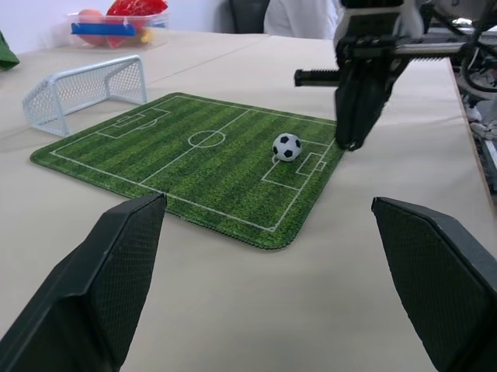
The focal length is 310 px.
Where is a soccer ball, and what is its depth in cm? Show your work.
Location: (287, 146)
Edge pixels: (272, 147), (300, 147)
Size in the image = 300 - 272 = 28 px
Real size ≈ 2.2 cm
Distance from the camera = focal length × real size / size in the image = 310 × 2.2 / 28 = 24.4 cm
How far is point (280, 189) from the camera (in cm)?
21.7
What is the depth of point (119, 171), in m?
0.240
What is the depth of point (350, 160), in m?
0.252
